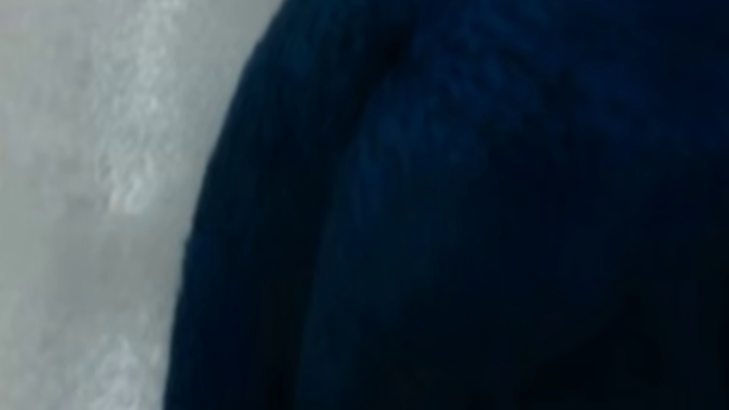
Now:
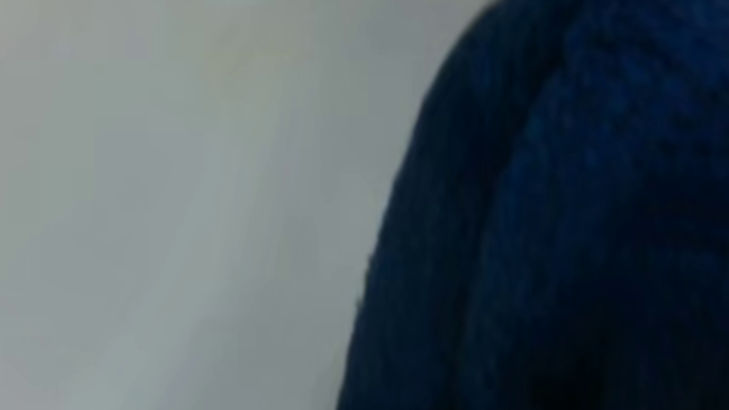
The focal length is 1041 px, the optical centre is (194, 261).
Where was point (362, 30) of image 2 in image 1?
out of view
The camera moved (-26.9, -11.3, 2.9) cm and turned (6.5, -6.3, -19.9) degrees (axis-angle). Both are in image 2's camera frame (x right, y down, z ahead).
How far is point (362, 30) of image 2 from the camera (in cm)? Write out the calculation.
Same point in image 1: out of view, so can't triangulate
Estimated depth ~ 12.6 cm
